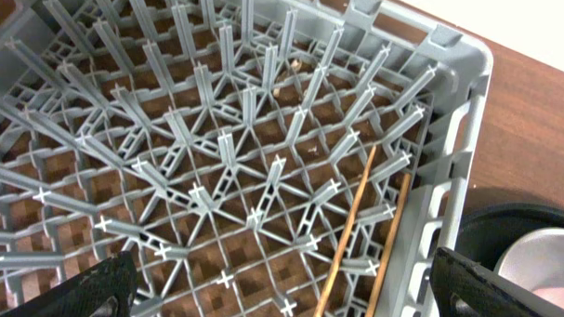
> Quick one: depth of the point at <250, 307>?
Depth: 12.1 inches.
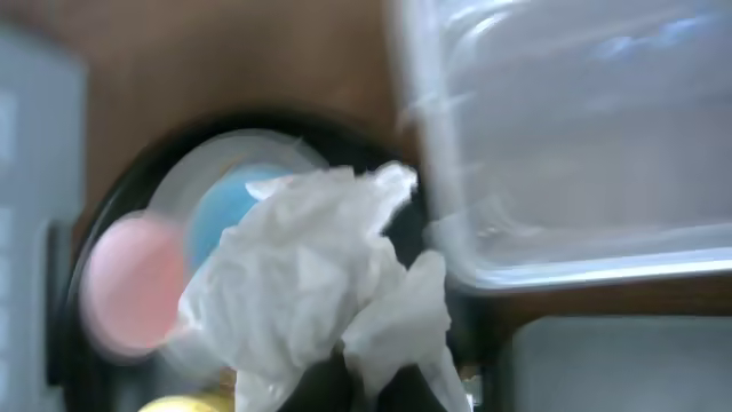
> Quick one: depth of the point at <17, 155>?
Depth: 12.6 inches.
